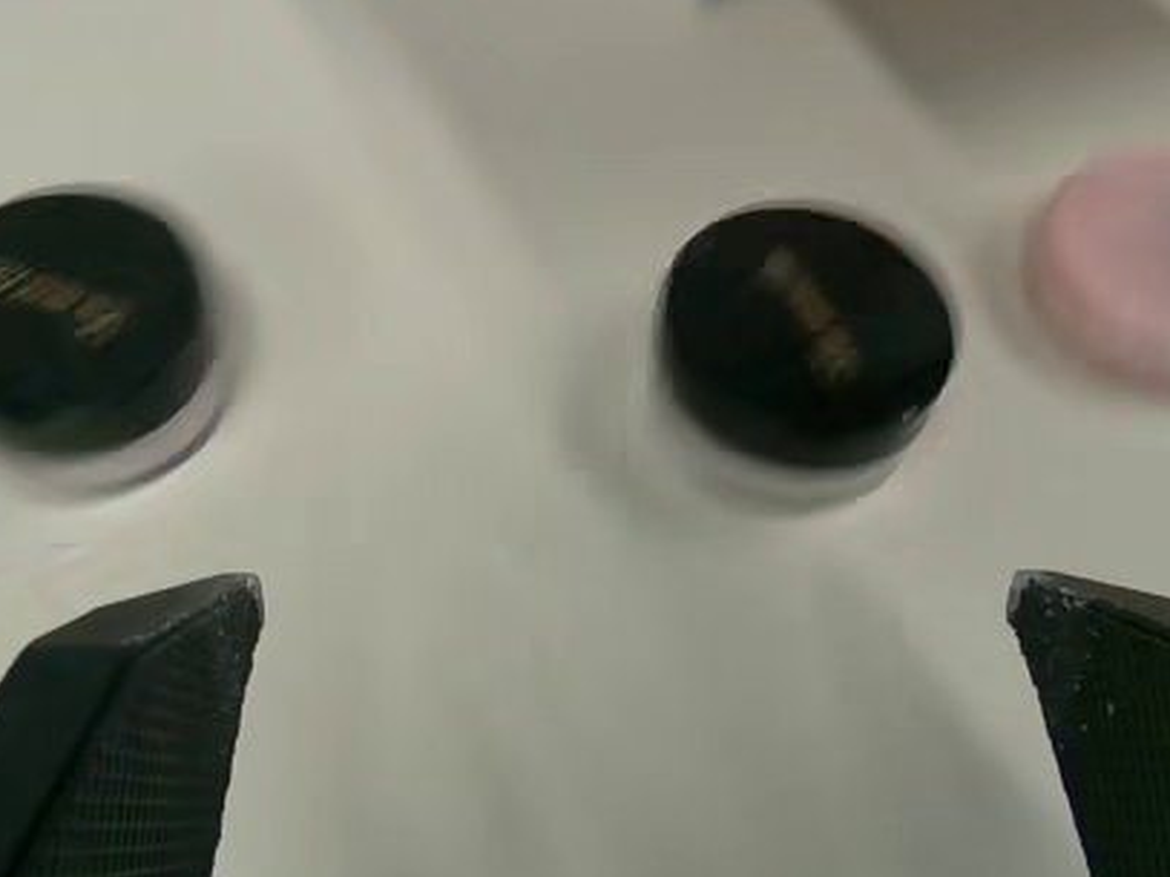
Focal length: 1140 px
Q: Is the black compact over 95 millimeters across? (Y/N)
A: N
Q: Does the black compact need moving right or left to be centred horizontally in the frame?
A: left
